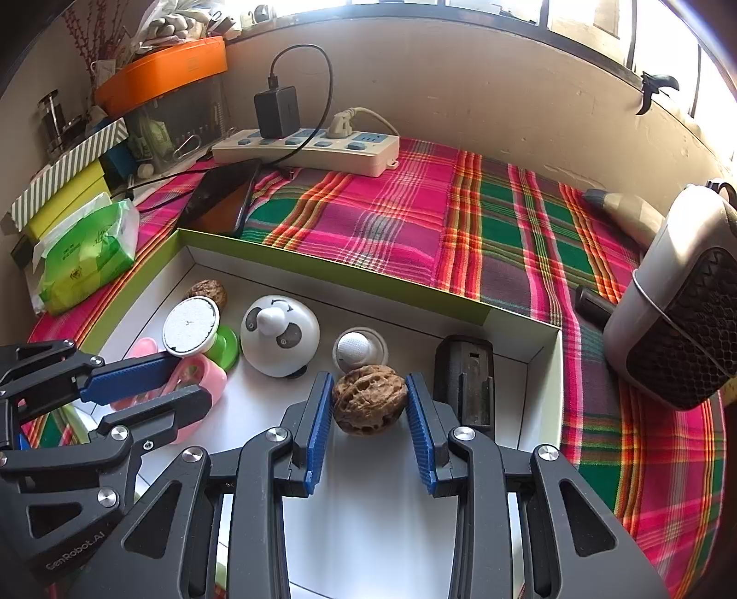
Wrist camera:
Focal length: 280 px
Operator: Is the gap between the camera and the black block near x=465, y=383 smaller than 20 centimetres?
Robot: yes
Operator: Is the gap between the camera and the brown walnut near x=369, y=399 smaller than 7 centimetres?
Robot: no
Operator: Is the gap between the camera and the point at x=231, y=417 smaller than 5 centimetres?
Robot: no
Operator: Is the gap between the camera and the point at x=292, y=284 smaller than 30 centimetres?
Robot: yes
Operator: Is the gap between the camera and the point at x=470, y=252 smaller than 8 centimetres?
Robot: no
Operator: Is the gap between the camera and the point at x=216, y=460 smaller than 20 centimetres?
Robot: yes
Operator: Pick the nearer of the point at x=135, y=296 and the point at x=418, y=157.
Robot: the point at x=135, y=296
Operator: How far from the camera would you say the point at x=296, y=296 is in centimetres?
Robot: 16.5 centimetres
